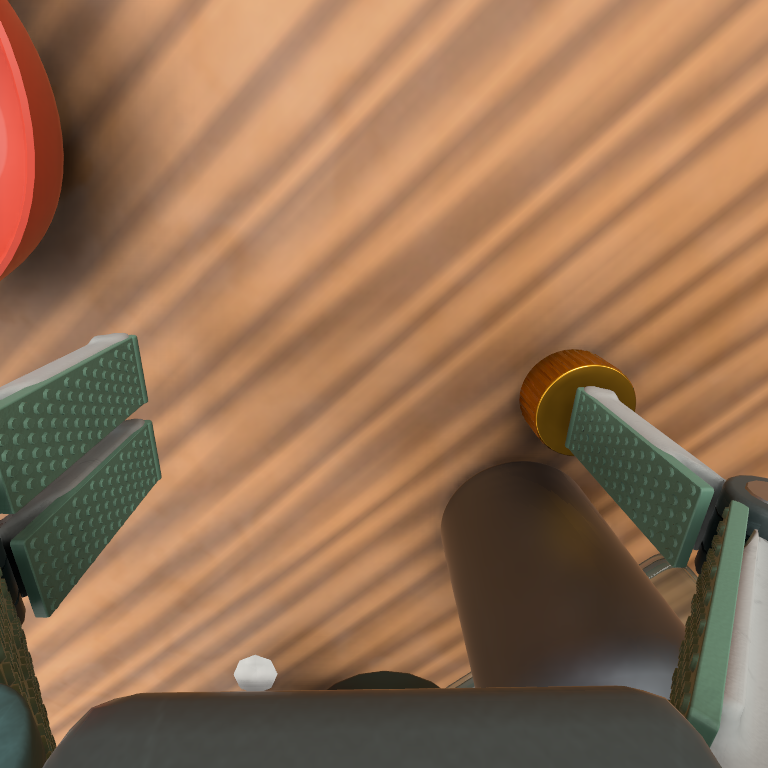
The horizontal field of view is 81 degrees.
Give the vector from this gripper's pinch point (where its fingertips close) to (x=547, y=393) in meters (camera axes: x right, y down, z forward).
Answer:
(0.079, -0.007, 0.019)

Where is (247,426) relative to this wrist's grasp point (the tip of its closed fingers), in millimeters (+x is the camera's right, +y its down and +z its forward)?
(-60, 9, 44)

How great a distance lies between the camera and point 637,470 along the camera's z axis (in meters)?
0.14

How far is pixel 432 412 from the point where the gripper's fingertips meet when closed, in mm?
55

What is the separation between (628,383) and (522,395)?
1.77 inches

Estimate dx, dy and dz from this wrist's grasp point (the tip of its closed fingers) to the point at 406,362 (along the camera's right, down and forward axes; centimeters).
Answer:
(1.8, -2.2, 3.5)

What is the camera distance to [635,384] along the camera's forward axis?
0.22 m

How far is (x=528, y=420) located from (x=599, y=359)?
0.04 meters

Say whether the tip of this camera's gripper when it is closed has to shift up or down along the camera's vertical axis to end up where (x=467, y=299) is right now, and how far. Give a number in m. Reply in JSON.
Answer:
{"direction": "up", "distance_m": 0.049}

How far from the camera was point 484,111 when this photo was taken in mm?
173

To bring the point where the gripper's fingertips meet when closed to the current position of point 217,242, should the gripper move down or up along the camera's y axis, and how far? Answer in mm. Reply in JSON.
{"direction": "up", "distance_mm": 71}

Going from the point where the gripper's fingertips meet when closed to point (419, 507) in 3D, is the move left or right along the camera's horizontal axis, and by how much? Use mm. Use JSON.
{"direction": "right", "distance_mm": 27}

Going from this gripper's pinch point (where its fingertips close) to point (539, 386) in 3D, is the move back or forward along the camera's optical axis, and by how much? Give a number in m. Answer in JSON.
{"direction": "forward", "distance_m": 0.024}

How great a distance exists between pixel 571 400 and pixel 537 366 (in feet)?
0.08

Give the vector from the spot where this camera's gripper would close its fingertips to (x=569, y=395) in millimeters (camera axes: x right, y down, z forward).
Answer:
(89, -7, 20)

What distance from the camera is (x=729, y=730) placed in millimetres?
62

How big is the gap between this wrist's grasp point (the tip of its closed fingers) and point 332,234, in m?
0.08

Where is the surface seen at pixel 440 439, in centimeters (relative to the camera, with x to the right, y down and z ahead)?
(2.9, 2.8, 22.6)

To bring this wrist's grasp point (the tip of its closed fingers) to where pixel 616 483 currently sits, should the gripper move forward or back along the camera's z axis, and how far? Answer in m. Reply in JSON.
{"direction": "back", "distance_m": 0.027}

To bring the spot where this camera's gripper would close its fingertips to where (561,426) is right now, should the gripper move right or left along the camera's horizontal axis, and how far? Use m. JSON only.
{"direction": "right", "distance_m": 0.087}
